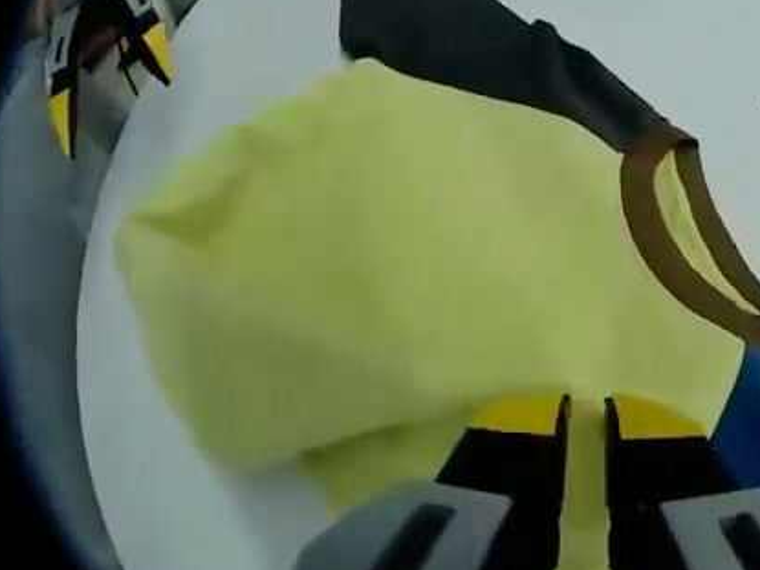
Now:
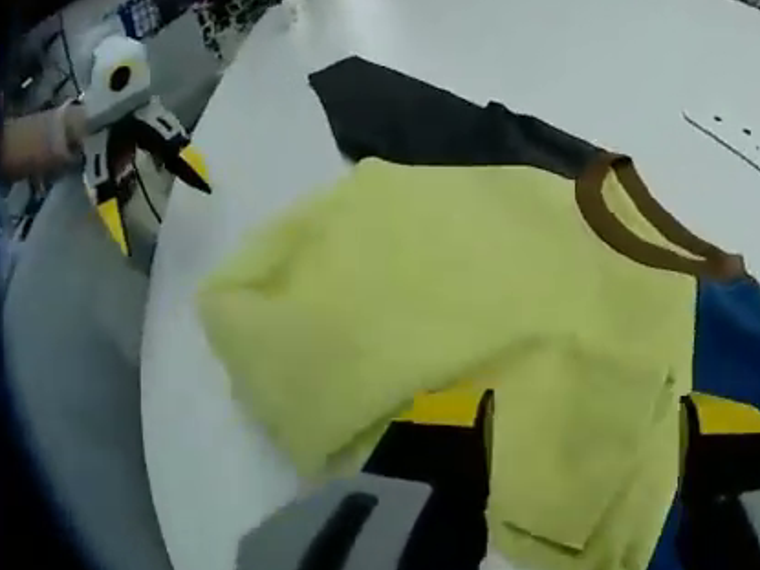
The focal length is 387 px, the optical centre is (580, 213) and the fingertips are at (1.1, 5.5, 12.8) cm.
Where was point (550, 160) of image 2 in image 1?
[597, 117]
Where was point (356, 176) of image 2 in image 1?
[347, 83]
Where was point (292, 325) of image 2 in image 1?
[225, 284]
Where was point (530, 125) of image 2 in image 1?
[581, 62]
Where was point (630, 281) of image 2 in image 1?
[665, 323]
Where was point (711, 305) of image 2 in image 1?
[751, 382]
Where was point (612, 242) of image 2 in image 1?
[652, 260]
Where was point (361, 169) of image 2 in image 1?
[358, 73]
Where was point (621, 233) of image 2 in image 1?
[667, 250]
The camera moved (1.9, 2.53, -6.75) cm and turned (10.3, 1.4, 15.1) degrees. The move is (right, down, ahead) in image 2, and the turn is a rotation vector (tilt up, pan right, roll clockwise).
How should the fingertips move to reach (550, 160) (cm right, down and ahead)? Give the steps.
Same point in image 1: (597, 117)
Lens distortion: small
Without the rotation = (597, 117) rotated by (-10.3, -1.4, -15.1) degrees = (571, 188)
Shift in y = 188 - 160 = 28 px
Pixels from centre = 188 - 213 = -25 px
Depth = (focal length * move down - pixels from centre * move ahead) / shift = (387 * 2.53 - (-25) * (-6.75)) / 28 = (979.11 - 168.75) / 28 = 810.36 / 28 = 28.9 cm
Right of the camera = (x - centre x) * depth / focal length = (550 - 580) * 28.9 / 387 = -2.2 cm
Down from the camera = (y - centre y) * depth / focal length = (160 - 213) * 28.9 / 387 = -4.0 cm
Offset = (right, down, depth) - fingertips = (-2.2, -4.0, 28.9) - (1.1, 5.5, 12.8) = (-3.3, -9.5, 16.1) cm
Between the fingers? no
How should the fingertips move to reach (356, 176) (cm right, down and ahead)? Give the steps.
Same point in image 1: (347, 83)
Lens distortion: too large to triangulate
Depth: about 26.5 cm
Right of the camera: about -17.5 cm
Down from the camera: about -2.8 cm
Offset = (right, down, depth) - fingertips = (-17.5, -2.8, 26.5) - (1.1, 5.5, 12.8) = (-18.6, -8.3, 13.7) cm
Between the fingers? no
